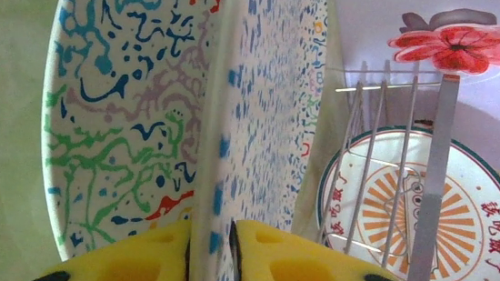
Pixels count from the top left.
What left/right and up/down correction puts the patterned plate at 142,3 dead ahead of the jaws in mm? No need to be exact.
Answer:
Go 26 mm to the left and 43 mm up.
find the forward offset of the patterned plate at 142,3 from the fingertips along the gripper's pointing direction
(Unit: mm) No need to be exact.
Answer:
Looks like 54 mm.
